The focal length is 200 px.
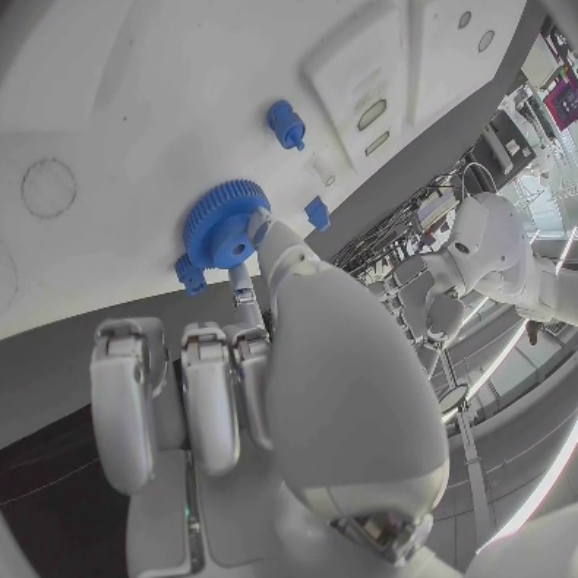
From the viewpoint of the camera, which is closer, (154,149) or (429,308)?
(154,149)

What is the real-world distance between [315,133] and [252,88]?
54 millimetres

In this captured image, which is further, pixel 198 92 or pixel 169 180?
pixel 169 180

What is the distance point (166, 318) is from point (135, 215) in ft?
0.47

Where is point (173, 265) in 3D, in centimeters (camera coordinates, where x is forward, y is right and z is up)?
(13.1, -8.5, 1.4)

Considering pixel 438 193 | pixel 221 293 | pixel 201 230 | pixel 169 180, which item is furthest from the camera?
pixel 438 193

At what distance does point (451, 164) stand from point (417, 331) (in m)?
0.49

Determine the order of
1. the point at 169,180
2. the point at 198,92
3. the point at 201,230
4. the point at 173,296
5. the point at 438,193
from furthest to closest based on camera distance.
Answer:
the point at 438,193, the point at 173,296, the point at 201,230, the point at 169,180, the point at 198,92

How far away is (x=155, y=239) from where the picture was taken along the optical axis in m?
0.10

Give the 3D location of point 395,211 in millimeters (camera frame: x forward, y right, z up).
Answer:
(490, 298, 178)

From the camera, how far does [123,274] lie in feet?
0.33

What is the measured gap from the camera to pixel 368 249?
0.61 metres

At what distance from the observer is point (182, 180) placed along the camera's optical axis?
8.4cm

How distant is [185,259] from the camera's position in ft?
0.42

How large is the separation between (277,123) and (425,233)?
3.117 ft

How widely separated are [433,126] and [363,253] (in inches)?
18.29

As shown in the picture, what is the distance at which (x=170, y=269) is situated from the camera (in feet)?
0.44

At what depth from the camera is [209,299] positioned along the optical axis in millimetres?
240

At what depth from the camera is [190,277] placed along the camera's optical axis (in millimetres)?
131

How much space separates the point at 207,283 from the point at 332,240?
26.1cm

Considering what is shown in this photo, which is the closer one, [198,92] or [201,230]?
[198,92]

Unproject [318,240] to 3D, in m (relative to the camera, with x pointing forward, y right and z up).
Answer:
(0.322, 0.048, 0.065)

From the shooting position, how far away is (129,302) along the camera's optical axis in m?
0.13
